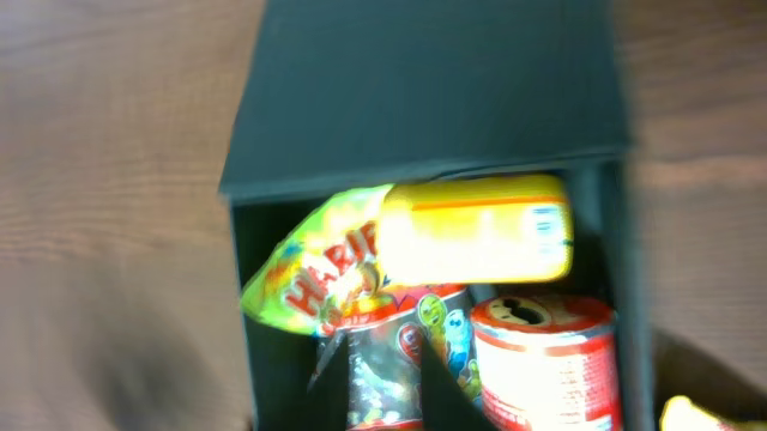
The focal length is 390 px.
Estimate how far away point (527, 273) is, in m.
0.163
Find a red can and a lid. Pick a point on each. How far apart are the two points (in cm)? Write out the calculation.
Red can: pixel (544, 345), depth ~ 16.5 cm
Lid: pixel (544, 315), depth ~ 18.1 cm
Offset in the image plane ~ 1.1 cm
Depth offset = 18.1 - 16.5 = 1.6 cm
Straight-line distance = sqrt(offset in the image plane**2 + depth offset**2) = sqrt(1.1**2 + 1.6**2) = 1.9 cm
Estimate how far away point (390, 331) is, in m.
0.224
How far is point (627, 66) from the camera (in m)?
0.209
